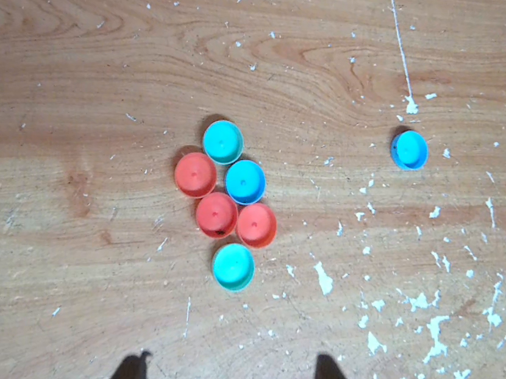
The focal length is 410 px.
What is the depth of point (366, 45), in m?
0.310
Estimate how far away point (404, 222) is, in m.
0.296
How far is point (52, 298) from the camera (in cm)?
22.9
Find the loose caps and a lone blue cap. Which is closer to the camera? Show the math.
Loose caps: pixel (225, 201), depth ≈ 25.9 cm
Lone blue cap: pixel (409, 149), depth ≈ 30.3 cm
Comparison: 25.9 < 30.3
Closer: loose caps
